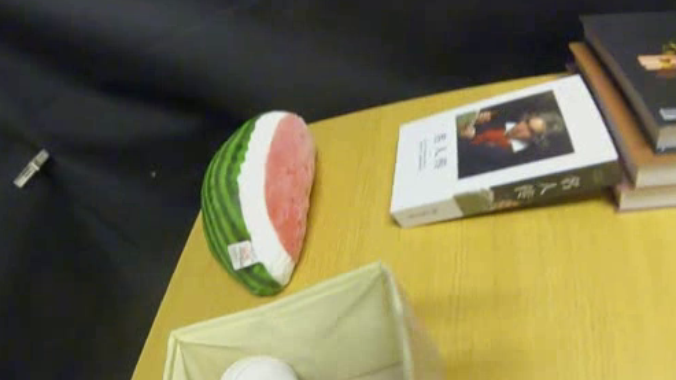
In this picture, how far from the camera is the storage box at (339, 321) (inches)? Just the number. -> 13.4
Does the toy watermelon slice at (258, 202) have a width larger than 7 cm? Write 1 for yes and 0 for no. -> 1
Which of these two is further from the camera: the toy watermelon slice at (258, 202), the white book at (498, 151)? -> toy watermelon slice
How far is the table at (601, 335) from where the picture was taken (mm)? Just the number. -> 338
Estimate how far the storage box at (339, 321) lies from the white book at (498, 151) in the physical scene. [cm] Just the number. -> 30.6
